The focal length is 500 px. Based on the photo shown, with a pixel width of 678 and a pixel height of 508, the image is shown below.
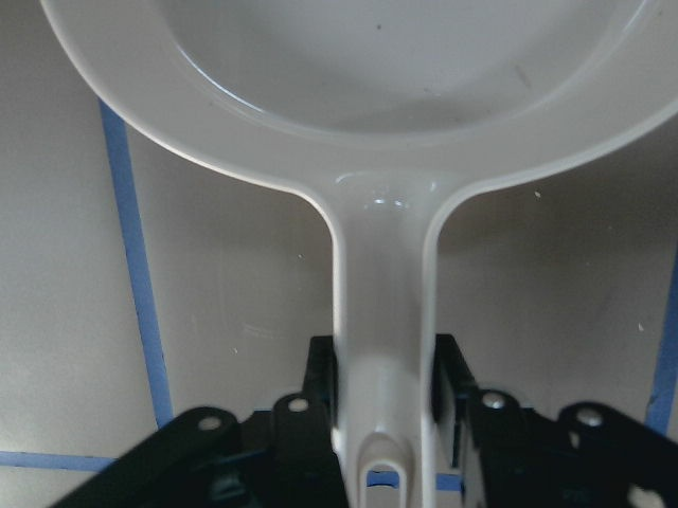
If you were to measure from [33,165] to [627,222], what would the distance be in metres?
0.26

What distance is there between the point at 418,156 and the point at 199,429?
11.4 cm

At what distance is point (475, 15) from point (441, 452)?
193 millimetres

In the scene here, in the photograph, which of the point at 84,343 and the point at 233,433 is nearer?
the point at 233,433

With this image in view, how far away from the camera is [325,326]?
0.749 feet

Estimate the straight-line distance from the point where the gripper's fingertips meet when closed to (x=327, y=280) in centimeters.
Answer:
7.0

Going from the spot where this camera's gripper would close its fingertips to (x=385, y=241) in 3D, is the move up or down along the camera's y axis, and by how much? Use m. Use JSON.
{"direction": "up", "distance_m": 0.042}

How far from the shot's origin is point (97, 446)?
26.1cm

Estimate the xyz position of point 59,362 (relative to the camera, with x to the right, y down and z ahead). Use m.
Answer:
(-0.145, 0.056, 0.248)

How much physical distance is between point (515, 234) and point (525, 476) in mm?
143

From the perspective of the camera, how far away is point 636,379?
0.724ft

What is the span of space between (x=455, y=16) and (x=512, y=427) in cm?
14.8

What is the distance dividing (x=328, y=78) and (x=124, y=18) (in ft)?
0.24

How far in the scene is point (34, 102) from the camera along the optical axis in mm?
211

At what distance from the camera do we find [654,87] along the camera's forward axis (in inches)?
5.93

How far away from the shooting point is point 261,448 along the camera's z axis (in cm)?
10.2

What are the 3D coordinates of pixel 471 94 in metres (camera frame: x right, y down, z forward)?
(0.048, -0.060, 0.190)

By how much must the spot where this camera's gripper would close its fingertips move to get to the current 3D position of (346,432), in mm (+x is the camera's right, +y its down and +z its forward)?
(-12, 17, -5)

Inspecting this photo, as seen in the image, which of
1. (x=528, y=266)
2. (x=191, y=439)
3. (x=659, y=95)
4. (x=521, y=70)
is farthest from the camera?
(x=528, y=266)

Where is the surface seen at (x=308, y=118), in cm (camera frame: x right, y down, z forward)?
(-1.5, -5.3, 19.5)

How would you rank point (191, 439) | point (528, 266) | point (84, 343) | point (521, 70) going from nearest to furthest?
point (191, 439) < point (521, 70) < point (528, 266) < point (84, 343)

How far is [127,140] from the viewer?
0.21m

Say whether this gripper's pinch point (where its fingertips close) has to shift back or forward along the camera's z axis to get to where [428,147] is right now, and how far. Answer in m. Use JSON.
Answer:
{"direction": "forward", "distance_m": 0.020}

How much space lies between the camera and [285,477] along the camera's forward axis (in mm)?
79

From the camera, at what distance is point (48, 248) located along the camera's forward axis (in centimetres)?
23.1

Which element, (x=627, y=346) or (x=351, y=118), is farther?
(x=627, y=346)

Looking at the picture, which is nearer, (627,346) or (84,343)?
(627,346)
